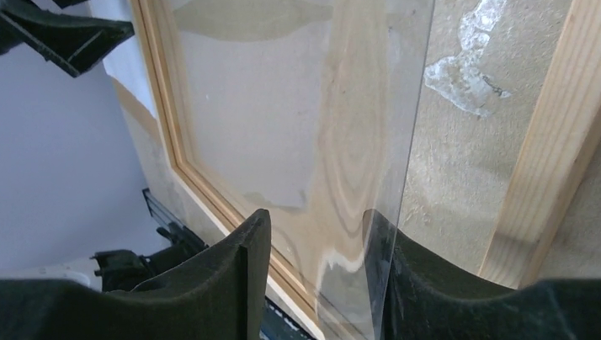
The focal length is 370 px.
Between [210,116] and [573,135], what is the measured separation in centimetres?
31.4

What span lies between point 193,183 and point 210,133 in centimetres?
10.0

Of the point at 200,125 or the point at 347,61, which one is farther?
the point at 200,125

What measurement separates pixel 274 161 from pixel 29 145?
0.648m

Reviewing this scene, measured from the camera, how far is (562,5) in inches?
4.23

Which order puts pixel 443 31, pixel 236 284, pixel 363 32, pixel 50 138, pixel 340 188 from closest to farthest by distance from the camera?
pixel 236 284, pixel 443 31, pixel 363 32, pixel 340 188, pixel 50 138

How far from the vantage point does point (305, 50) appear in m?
0.216

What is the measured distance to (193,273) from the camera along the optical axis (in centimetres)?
8.3

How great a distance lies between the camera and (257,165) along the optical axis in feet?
1.046

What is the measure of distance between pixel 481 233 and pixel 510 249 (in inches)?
0.53

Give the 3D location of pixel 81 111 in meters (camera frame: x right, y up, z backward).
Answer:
(-0.434, 0.116, -0.747)

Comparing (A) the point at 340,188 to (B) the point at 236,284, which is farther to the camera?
(A) the point at 340,188

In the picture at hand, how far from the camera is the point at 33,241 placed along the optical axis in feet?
2.475

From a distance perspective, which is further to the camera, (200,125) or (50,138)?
(50,138)

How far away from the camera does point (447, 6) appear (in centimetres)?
13.7

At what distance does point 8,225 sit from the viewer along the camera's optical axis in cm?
72.5

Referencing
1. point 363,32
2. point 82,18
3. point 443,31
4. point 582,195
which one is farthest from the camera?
point 82,18

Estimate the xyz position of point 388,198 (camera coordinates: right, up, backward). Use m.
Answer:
(0.049, -0.016, -0.200)

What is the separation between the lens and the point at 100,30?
0.399 m

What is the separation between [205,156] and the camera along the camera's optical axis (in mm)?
423

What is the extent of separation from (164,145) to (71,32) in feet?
0.500

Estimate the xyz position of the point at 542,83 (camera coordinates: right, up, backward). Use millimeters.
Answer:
(82, 29, -118)

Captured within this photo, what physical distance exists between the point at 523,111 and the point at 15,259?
0.915 metres
